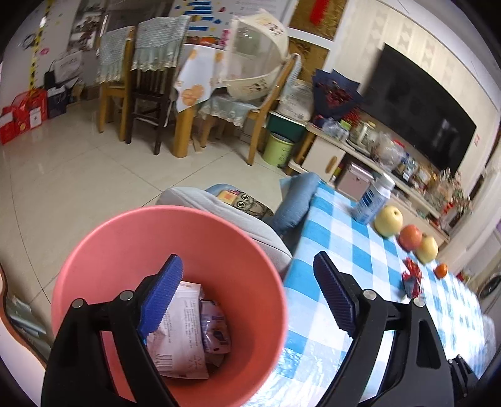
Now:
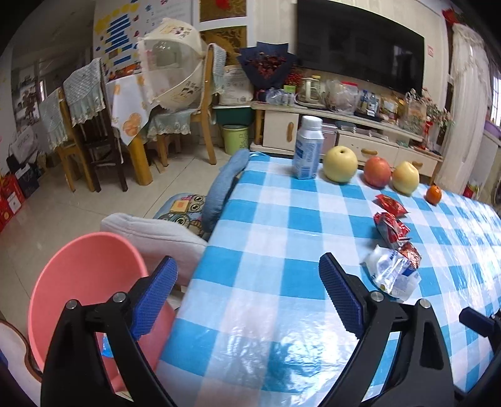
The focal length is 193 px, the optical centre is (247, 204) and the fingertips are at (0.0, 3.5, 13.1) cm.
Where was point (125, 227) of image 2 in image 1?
[209, 210]
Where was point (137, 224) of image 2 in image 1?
[228, 212]
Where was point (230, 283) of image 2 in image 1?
[316, 298]
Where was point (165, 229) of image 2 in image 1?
[261, 230]
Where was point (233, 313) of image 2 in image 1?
[318, 324]
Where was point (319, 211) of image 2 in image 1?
[370, 256]
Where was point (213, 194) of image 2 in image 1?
[294, 208]
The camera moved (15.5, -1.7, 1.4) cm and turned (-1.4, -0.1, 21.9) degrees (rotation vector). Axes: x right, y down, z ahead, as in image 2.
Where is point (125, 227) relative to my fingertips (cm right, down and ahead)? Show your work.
In image 1: (209, 210)
Lens distortion: too large to triangulate
Depth by eye ≈ 27.5 cm
Right of the camera ≈ -20.7 cm
Down from the camera ≈ 3.9 cm
Offset = (right, down, depth) − fingertips = (-20.7, 3.9, 27.5) − (0.0, 3.5, 13.1) = (-20.7, 0.4, 14.4) cm
Between the fingers? no
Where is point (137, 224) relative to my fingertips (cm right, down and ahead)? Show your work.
In image 1: (228, 212)
Lens distortion: too large to triangulate
Depth by eye ≈ 27.4 cm
Right of the camera ≈ -17.8 cm
Down from the camera ≈ 3.1 cm
Offset = (right, down, depth) − fingertips = (-17.8, 3.1, 27.4) − (0.0, 3.5, 13.1) = (-17.8, -0.4, 14.3) cm
Between the fingers? no
